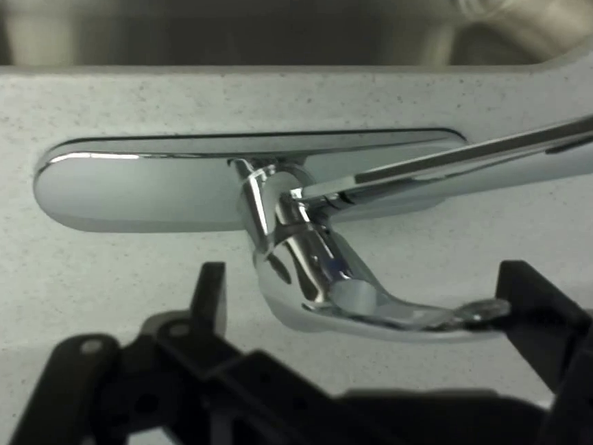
> I want to know how far the faucet handle at (404, 315) is from the camera. Say it as you would aloud.
nineteen centimetres
> I want to know how far the surface at (241, 119) is from the camera. Say it as you would aloud.
twenty-seven centimetres
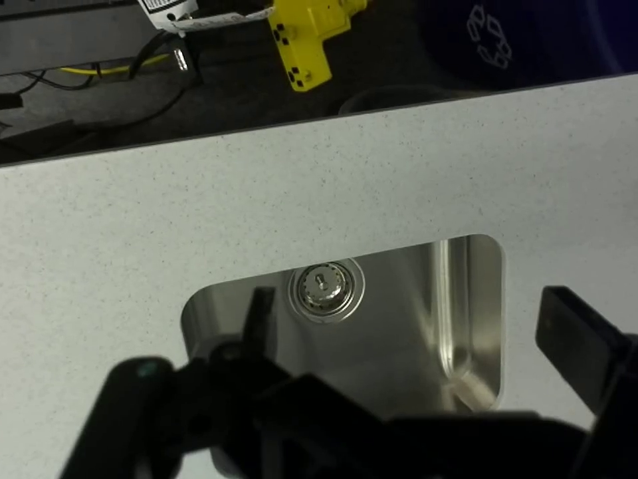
> I want to know how far the sink at (479, 300) is from the camera. Say it as you would aloud.
sixty-seven centimetres
> I want to know how far the surface at (522, 284) is from the camera. Say it as you would aloud.
sixty centimetres
